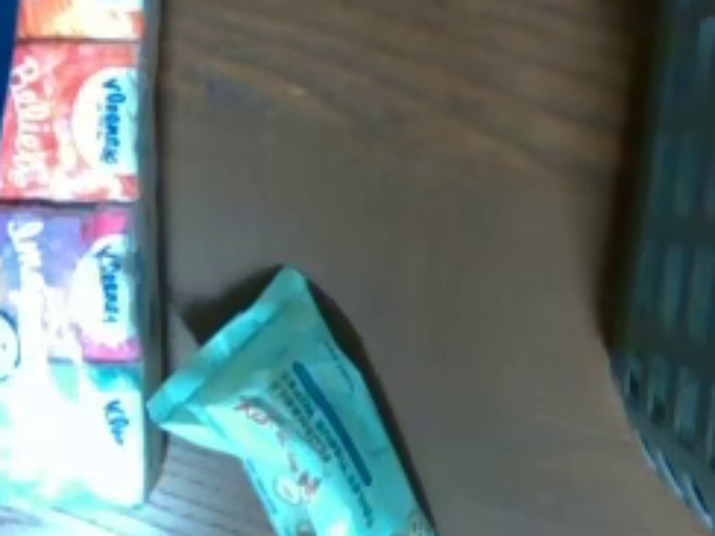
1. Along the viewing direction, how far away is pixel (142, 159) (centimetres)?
32.6
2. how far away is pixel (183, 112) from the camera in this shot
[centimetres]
37.2
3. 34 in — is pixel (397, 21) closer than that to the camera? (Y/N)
Y
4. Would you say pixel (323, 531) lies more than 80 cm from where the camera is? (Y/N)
N
